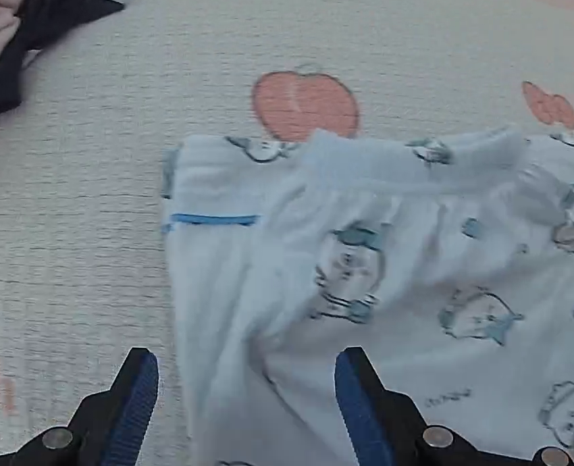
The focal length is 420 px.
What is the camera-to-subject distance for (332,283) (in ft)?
0.487

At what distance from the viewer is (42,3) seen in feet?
0.593

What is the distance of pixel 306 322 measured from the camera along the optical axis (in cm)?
14.5

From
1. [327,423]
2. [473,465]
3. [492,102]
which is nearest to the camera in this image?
[473,465]

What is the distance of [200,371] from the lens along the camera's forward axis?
142 millimetres

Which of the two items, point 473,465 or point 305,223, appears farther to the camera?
point 305,223

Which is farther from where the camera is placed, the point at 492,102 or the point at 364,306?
the point at 492,102

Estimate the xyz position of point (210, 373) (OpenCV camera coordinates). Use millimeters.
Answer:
(-27, 50, 141)

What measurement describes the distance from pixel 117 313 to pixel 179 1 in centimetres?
18.6

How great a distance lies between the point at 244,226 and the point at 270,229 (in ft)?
0.035

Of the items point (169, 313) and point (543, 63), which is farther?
point (543, 63)

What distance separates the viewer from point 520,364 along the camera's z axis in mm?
161

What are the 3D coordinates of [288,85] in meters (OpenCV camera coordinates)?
(0.002, -0.075, 0.204)

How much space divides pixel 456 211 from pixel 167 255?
122 millimetres

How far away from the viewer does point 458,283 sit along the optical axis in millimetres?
162

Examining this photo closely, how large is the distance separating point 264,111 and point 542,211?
0.148 metres

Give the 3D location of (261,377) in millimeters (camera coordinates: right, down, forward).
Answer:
(-8, 51, 143)

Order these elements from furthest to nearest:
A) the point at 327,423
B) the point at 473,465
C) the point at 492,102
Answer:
the point at 492,102 > the point at 327,423 > the point at 473,465

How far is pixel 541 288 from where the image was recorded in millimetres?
174

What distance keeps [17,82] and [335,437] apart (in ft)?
0.727

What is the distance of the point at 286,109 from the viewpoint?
19.8cm

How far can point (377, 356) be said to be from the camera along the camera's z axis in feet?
0.500

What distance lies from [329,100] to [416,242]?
89mm
